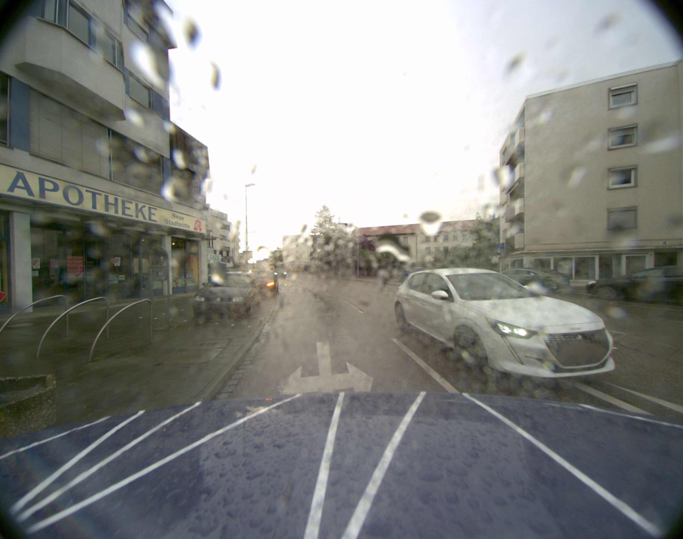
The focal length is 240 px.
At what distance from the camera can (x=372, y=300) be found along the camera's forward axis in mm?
11443

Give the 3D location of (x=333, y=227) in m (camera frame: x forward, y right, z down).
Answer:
(54.70, -2.09, -10.15)

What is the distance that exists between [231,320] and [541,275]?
1552 centimetres

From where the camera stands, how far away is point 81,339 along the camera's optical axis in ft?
17.7

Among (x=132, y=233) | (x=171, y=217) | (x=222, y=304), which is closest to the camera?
(x=222, y=304)

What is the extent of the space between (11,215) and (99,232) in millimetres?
3320

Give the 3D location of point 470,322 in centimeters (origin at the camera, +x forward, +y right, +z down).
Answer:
(339, 180, 71)

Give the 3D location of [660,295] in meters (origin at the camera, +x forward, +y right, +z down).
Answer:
(9.17, 12.15, 0.89)

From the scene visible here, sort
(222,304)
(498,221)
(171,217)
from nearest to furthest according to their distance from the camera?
(222,304), (171,217), (498,221)

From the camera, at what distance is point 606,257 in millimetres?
17233

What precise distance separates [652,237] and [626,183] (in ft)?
22.2

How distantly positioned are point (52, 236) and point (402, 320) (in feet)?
51.4

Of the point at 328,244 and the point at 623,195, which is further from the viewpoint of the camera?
the point at 328,244

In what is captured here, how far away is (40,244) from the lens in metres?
8.61

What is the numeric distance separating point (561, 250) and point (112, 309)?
26.4 meters

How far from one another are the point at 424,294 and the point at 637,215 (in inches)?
855

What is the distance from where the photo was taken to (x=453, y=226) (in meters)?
53.3

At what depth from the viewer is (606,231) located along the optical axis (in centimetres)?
1665

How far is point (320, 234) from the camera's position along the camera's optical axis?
6009 cm

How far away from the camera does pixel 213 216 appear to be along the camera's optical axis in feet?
200

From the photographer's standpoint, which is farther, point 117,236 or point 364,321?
point 117,236

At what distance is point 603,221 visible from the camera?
16706 mm

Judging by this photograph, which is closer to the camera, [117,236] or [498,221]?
[117,236]
